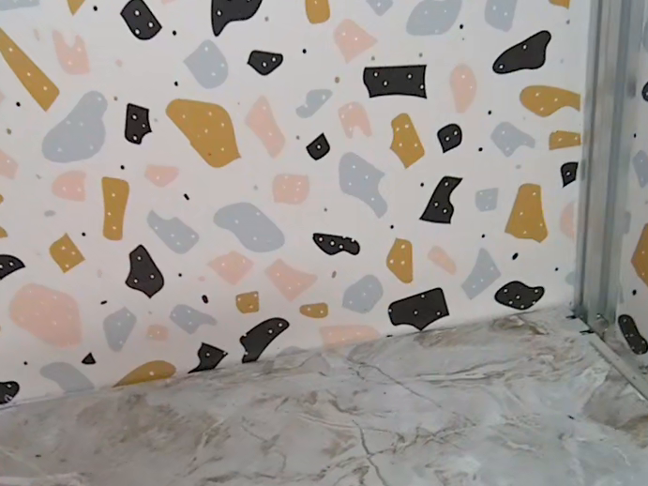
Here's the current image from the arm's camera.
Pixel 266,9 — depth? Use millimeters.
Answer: 515 millimeters
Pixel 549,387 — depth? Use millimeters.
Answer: 457 millimeters
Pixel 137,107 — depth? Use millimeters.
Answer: 524 millimeters
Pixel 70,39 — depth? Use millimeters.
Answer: 506 millimeters
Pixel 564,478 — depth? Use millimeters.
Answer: 368 millimeters
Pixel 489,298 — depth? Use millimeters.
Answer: 604 millimeters
